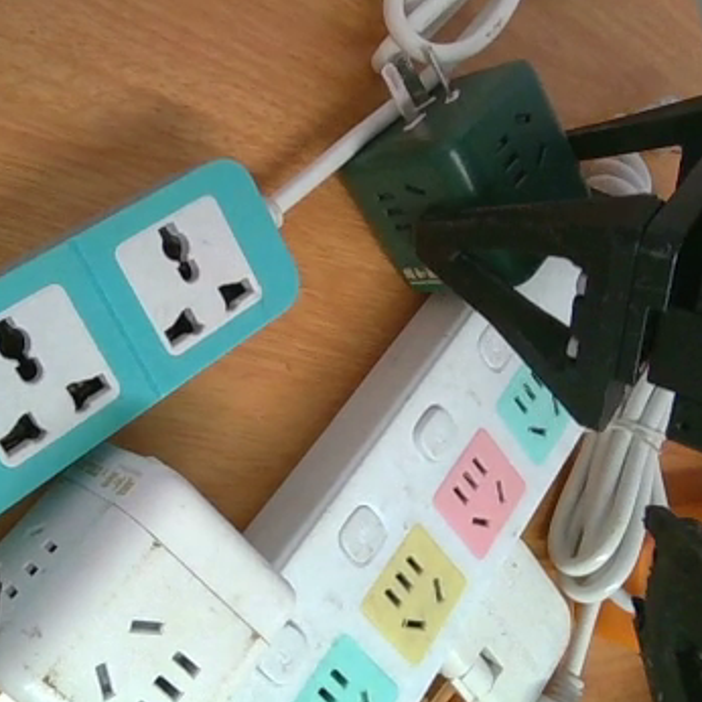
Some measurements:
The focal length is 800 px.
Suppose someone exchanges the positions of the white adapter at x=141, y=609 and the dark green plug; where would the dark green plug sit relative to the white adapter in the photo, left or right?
left
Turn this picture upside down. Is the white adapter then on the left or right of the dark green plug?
right
